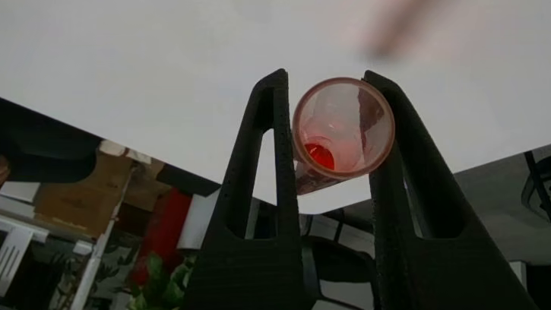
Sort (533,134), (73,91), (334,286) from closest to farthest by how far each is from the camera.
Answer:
(533,134)
(73,91)
(334,286)

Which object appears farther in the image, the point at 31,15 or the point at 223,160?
the point at 223,160

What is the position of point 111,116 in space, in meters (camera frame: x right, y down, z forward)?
(-0.142, -0.034, 0.426)

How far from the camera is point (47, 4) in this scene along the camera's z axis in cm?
29.5

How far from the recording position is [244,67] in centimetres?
30.9

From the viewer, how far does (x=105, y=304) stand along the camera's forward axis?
11.655ft

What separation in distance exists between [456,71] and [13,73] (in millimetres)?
336

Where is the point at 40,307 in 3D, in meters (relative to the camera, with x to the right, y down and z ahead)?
(-1.297, 0.835, 2.823)

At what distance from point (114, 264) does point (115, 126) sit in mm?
3463

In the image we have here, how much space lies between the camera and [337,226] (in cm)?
277.8

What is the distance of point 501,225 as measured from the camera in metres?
2.451

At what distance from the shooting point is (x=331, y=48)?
27.2 centimetres

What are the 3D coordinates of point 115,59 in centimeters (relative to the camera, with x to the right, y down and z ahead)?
(-11.1, -6.6, 33.7)

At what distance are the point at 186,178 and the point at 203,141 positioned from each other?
198.3cm

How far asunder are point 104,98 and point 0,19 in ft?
0.320

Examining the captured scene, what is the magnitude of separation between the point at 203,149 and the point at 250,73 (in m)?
0.148

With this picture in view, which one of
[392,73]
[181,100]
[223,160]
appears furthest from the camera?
[223,160]

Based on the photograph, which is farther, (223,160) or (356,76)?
(223,160)

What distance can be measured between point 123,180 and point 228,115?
226.4 cm

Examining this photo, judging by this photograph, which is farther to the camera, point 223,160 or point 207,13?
point 223,160

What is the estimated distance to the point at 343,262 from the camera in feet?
7.095

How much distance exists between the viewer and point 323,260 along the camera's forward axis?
7.048 ft

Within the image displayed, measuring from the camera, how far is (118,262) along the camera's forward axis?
3.674m
